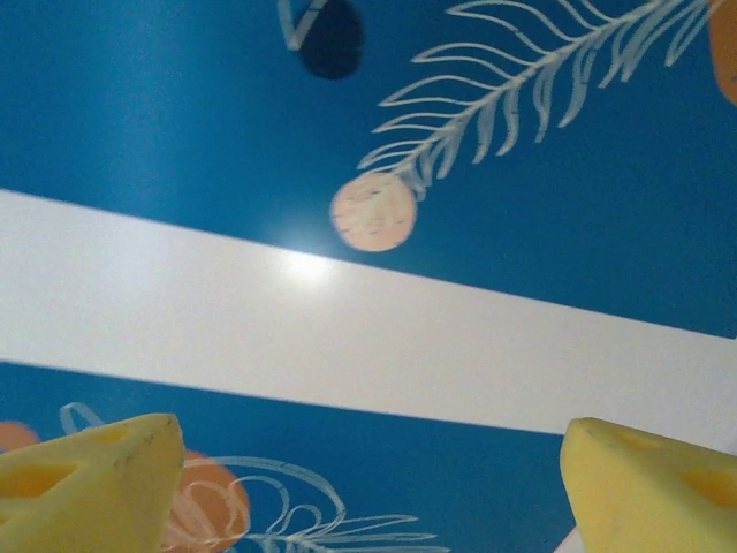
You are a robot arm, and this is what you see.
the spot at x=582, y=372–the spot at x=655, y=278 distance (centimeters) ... 9.0
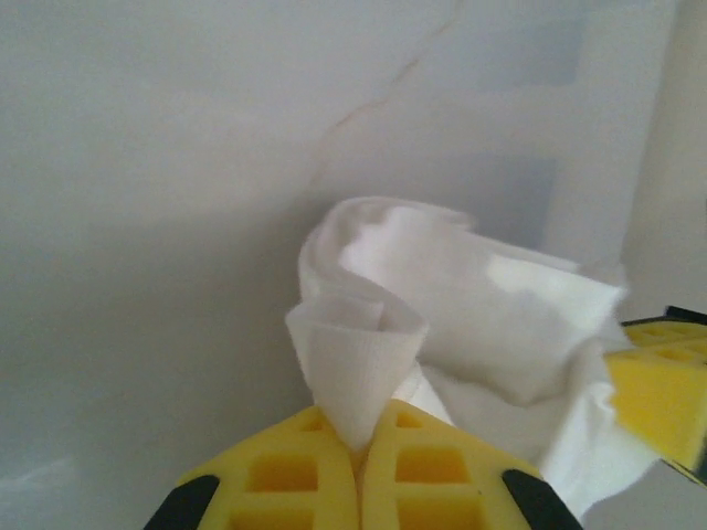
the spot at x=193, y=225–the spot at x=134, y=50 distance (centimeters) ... 4.1
